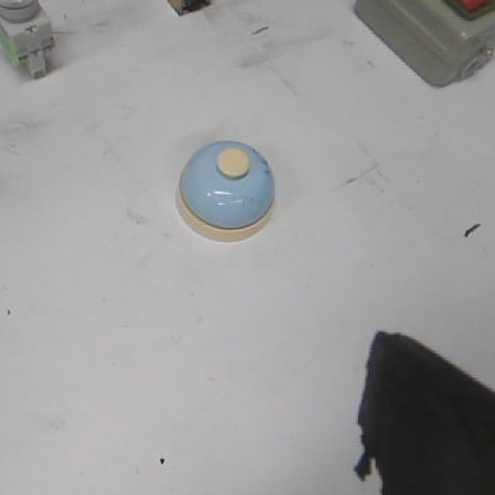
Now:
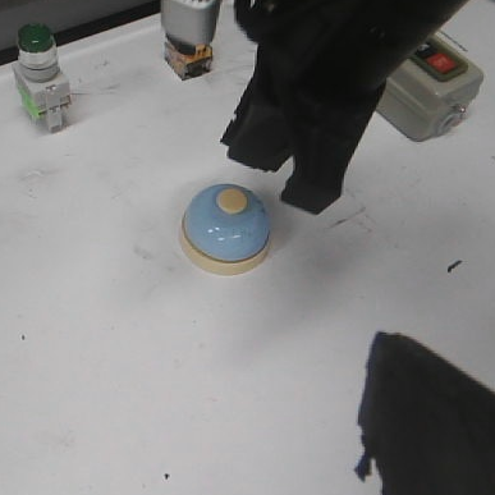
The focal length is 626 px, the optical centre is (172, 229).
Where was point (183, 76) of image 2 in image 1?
[180, 10]
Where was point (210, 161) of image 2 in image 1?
[210, 112]
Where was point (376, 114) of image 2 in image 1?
[393, 55]
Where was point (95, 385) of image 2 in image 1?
[86, 365]
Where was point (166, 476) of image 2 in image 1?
[162, 460]
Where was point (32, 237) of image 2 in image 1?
[16, 200]
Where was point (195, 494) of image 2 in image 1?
[191, 481]
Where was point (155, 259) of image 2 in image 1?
[149, 224]
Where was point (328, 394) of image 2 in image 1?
[333, 372]
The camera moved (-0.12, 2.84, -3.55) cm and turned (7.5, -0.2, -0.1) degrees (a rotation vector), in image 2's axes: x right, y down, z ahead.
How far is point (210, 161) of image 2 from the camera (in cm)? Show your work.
Match in image 1: (210, 112)
Lens distortion: small
With the camera's turn undone = (210, 112) rotated by (-7.5, 0.2, 0.1) degrees = (212, 195)
Parallax in y = 195 - 161 = 34 px
Pixels from centre = 195 - 229 = -34 px
Depth = (focal length · move down - pixels from centre · move ahead) / parallax = (626 · 2.84 - (-34) · (-3.55)) / 34 = (1777.84 - 120.7) / 34 = 1657.14 / 34 = 48.7 cm
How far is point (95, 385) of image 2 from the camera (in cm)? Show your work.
Match in image 1: (86, 365)
Lens distortion: small
With the camera's turn undone = (86, 365) rotated by (-7.5, 0.2, 0.1) degrees = (85, 454)
Parallax in y = 454 - 385 = 69 px
Pixels from centre = 454 - 229 = 225 px
Depth = (focal length · move down - pixels from centre · move ahead) / parallax = (626 · 2.84 - 225 · (-3.55)) / 69 = (1777.84 - (-798.75)) / 69 = 2576.59 / 69 = 37.3 cm
